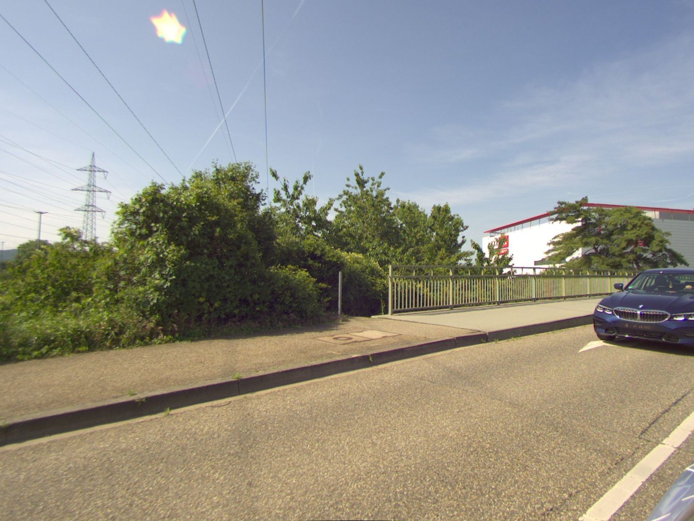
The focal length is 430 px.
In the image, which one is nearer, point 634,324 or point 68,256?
point 634,324

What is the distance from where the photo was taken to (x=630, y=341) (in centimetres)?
817

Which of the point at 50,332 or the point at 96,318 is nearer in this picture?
the point at 50,332

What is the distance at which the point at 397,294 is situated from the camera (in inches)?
427

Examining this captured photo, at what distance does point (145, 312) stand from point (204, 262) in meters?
1.25

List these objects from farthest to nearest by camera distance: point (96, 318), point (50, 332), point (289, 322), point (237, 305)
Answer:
1. point (289, 322)
2. point (237, 305)
3. point (96, 318)
4. point (50, 332)

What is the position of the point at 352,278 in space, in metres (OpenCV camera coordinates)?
(0.16, 0.46, 11.84)

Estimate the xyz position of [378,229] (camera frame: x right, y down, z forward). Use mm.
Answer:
(1537, -1419, 20583)

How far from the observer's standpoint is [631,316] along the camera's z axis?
7.63 meters

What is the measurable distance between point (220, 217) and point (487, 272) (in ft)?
36.9

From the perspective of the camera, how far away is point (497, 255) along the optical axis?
17.0 metres

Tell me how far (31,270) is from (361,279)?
292 inches

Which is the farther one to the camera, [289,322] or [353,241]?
[353,241]

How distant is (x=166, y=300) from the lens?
23.7 ft

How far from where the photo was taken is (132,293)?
7263mm

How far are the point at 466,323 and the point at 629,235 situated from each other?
3893cm

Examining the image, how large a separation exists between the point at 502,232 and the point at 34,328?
50.9ft

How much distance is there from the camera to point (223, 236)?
27.1 ft

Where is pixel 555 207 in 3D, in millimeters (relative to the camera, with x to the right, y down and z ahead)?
(21864, -5334, 44818)

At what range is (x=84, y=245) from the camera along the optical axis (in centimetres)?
1010

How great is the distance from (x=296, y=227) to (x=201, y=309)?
773 centimetres

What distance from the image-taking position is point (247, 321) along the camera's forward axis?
330 inches

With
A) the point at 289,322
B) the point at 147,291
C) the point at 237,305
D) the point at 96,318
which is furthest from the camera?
the point at 289,322
